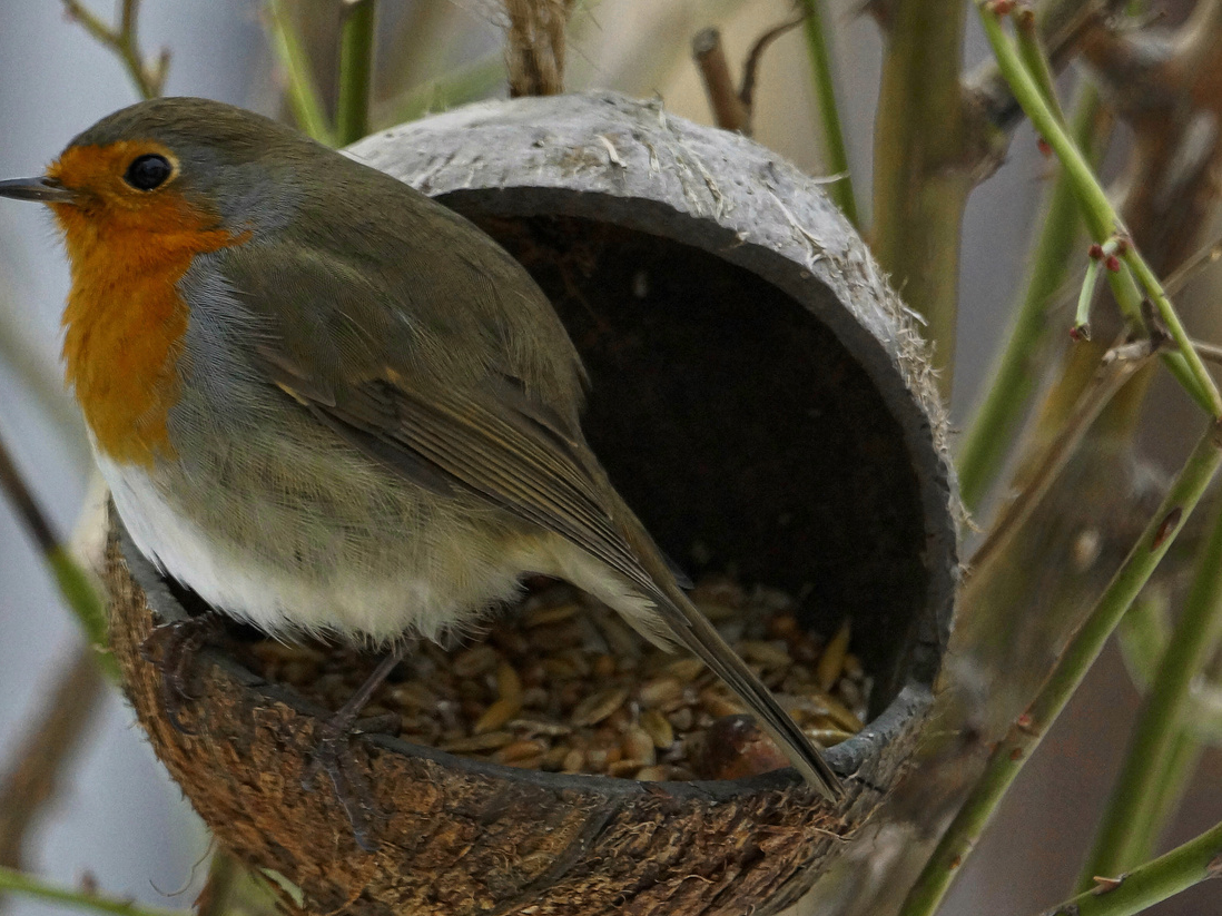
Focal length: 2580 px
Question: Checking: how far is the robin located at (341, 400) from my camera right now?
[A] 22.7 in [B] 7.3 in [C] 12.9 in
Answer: C

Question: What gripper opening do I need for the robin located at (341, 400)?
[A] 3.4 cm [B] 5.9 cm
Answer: B

